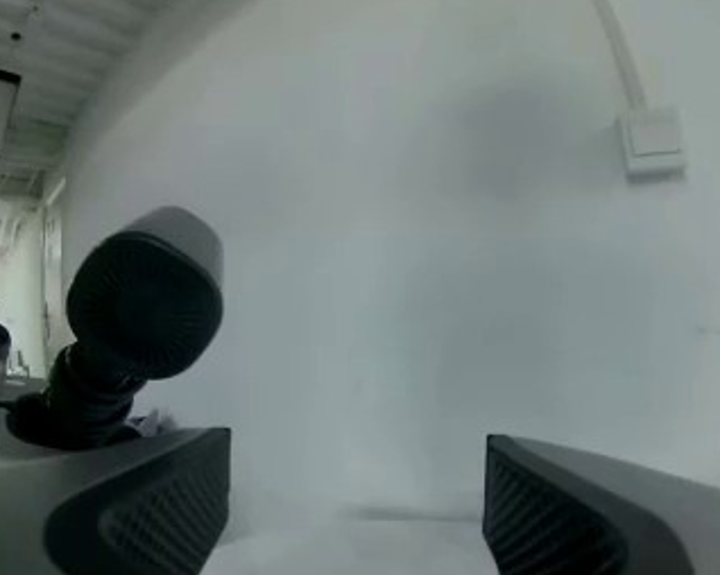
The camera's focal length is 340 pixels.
* **excess range of pixel 300,216 relative to the dryer at 141,304:** 0.60 meters
* **pixel 512,524 camera range:** 0.07 meters
* **camera-to-pixel 114,161 distance:** 1.39 meters
* **distance from camera to pixel 66,116:** 1.91 meters
